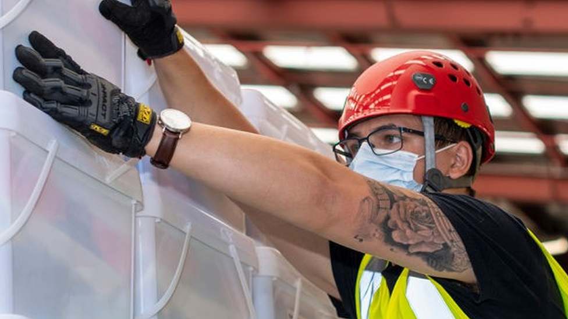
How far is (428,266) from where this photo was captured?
2.74m

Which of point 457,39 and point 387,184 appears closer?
point 387,184

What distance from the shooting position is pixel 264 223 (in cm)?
345

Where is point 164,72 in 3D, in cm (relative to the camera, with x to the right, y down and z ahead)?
(-33, -24, 309)

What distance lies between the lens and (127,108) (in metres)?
2.35

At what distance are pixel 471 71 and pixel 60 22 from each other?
844 cm

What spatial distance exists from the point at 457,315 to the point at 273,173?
736 millimetres

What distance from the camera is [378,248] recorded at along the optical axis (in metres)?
2.68

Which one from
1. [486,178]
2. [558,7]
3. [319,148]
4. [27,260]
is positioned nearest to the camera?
[27,260]

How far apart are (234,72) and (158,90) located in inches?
33.5

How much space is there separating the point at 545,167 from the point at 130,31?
1135 cm

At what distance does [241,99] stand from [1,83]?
5.50 feet

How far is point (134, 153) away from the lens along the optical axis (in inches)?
93.9

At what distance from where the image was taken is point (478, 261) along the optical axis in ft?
9.05

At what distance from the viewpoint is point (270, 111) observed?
3902 millimetres

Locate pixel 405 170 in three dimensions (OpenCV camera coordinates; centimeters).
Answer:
(34, 3, 315)

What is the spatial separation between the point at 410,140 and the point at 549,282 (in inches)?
22.4

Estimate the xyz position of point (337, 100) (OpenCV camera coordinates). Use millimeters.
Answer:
(585, -645, 12109)

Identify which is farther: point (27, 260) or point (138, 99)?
point (138, 99)

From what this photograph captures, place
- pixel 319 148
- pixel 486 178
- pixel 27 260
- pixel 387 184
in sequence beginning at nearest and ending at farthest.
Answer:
pixel 27 260 < pixel 387 184 < pixel 319 148 < pixel 486 178

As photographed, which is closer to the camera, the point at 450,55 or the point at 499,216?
the point at 499,216

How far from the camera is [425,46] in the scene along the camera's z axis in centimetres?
1025

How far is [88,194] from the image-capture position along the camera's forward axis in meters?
2.39
